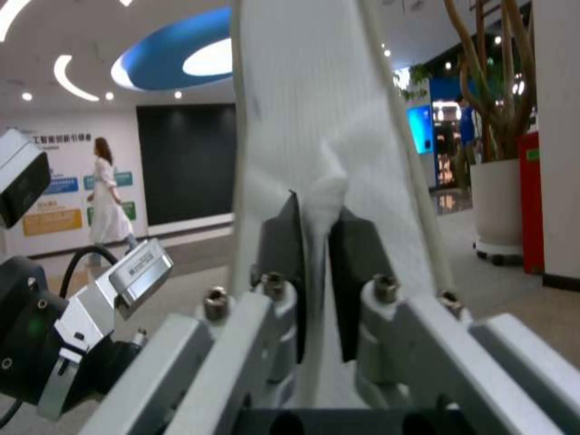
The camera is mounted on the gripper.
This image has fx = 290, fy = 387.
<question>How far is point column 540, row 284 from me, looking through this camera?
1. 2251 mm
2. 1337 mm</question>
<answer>2</answer>
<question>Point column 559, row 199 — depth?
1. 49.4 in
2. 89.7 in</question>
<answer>1</answer>
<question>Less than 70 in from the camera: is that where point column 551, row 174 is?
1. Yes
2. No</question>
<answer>1</answer>
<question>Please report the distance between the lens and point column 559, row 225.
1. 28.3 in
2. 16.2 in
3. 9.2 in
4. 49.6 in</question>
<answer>4</answer>
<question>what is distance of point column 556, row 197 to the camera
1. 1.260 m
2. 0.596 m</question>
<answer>1</answer>
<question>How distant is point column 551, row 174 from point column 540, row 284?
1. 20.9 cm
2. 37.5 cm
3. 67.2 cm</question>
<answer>2</answer>
